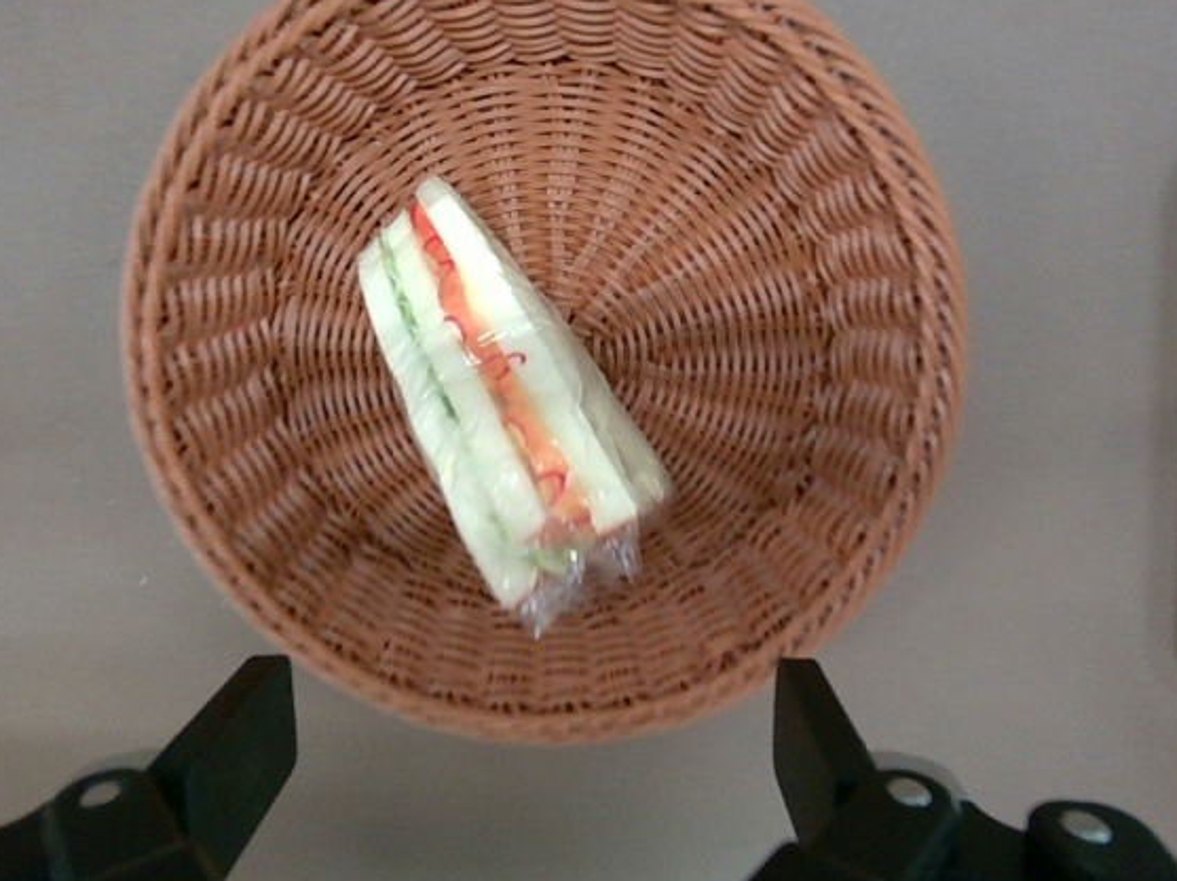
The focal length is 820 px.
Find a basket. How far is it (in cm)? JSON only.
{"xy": [766, 250], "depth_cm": 31.4}
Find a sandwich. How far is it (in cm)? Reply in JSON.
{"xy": [501, 398], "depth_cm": 24.2}
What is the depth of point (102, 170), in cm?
31.7
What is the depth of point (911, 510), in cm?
29.5
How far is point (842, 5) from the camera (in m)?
0.307
